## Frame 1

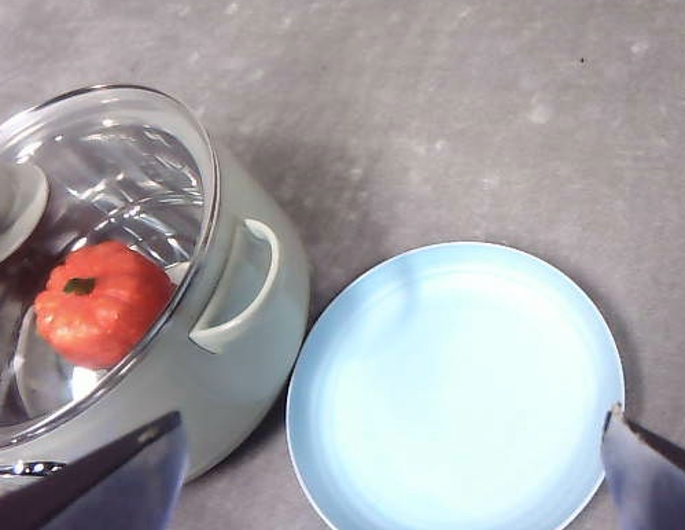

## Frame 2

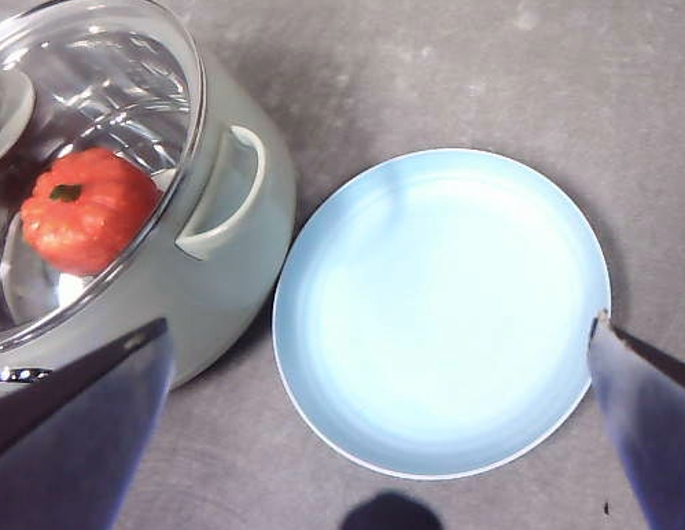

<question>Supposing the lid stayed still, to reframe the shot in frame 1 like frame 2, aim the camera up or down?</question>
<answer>Down</answer>
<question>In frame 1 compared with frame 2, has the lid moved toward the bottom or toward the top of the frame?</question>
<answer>Toward the bottom</answer>
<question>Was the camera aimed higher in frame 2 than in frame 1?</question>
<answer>No</answer>
